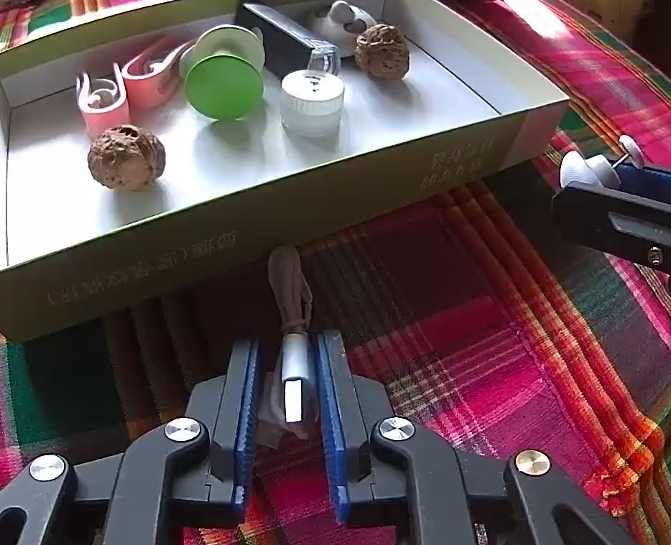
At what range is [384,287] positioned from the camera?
0.489 feet

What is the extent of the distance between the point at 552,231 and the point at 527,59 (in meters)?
0.161

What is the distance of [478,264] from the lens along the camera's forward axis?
0.159m

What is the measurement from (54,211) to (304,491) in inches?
5.26

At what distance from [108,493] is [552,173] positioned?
0.708ft

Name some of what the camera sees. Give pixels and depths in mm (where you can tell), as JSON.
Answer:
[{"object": "green-and-white box", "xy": [215, 245], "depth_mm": 125}, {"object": "brown charging cable", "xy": [290, 290]}]

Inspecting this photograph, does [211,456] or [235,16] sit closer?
[211,456]

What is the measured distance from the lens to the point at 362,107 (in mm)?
200

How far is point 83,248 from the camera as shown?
99 mm

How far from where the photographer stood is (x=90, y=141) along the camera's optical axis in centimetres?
16.7

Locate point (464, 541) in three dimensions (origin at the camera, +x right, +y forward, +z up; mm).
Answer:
(20, 55, -40)

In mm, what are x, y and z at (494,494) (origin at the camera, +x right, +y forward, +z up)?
(30, 70, -40)

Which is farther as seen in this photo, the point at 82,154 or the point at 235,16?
the point at 235,16

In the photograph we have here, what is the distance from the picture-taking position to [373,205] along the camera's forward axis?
152 mm

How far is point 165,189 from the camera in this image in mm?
157

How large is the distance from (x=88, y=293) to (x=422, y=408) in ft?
0.339

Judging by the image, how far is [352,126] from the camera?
19.1 cm

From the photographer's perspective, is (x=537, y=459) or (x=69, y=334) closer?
(x=537, y=459)
